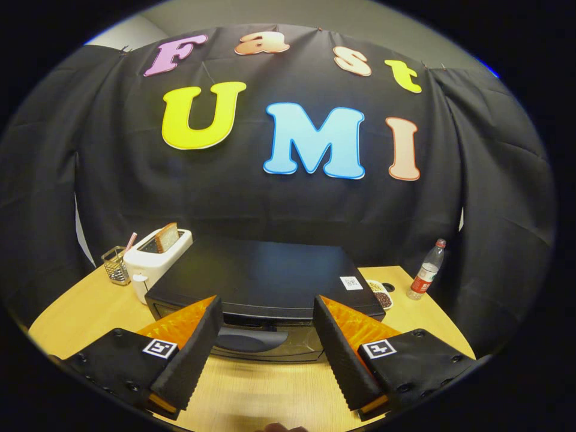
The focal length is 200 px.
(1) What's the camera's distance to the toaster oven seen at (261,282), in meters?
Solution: The depth of the toaster oven seen at (261,282) is 0.273 meters.
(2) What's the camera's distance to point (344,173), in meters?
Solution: The depth of point (344,173) is 0.685 meters.
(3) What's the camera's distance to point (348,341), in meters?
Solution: The depth of point (348,341) is 0.076 meters.
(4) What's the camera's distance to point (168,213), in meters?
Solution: The depth of point (168,213) is 0.634 meters.
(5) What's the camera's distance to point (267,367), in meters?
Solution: The depth of point (267,367) is 0.242 meters.
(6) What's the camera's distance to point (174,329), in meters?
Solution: The depth of point (174,329) is 0.077 meters.
